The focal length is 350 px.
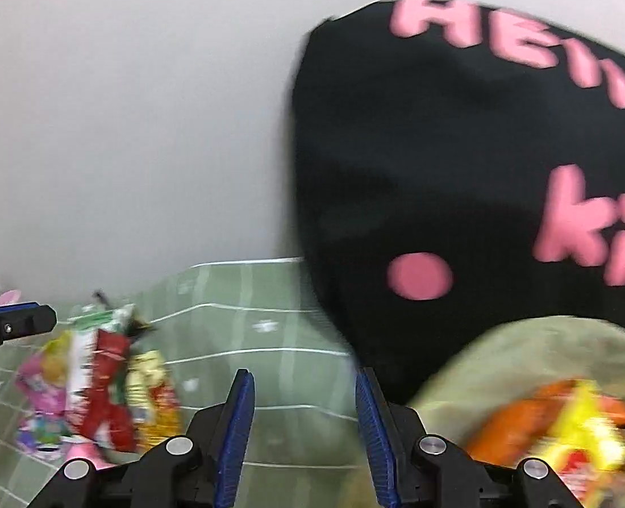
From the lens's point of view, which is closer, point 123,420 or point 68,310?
point 123,420

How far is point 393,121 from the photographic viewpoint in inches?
8.58

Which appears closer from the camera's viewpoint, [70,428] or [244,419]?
[244,419]

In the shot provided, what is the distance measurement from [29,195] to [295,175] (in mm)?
353

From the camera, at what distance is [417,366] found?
24.3 cm

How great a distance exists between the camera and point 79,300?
16.41 inches

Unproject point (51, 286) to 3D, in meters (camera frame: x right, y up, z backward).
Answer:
(-0.381, -0.037, -0.409)

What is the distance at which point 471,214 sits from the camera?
0.201 metres

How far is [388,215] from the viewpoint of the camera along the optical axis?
0.223m

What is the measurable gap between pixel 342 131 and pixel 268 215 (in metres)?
0.138

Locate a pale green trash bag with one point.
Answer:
(503,348)

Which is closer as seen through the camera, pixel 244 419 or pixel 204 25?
pixel 244 419

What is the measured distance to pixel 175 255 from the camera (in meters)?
0.374

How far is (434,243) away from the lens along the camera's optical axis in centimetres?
21.5

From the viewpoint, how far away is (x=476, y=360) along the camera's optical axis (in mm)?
171

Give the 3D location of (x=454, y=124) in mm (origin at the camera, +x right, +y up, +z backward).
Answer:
(90, 85, -201)

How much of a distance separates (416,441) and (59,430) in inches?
13.37

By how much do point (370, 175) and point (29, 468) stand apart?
0.411m
